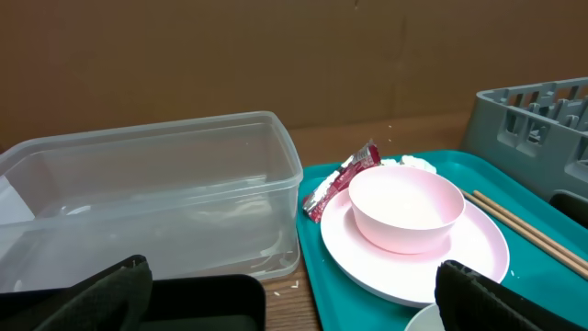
If this image were projected onto a see-through screen, is the teal tray at (x=539, y=279) on the right or left for viewers on the projector's side?

right

Should a centred tool travel towards or away from the left side of the frame to grab the teal tray at (x=539, y=279)?

away from

